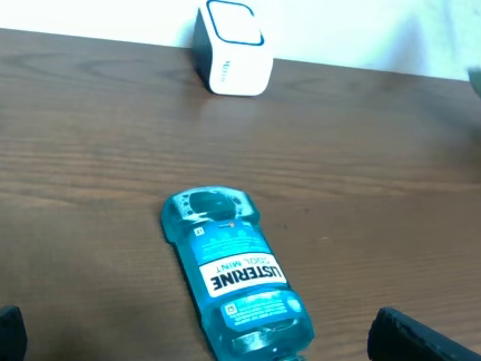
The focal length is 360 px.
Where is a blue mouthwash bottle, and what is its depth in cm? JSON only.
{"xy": [255, 319], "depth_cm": 21.2}
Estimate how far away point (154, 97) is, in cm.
45.1
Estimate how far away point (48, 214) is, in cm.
28.4
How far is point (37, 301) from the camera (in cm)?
23.2
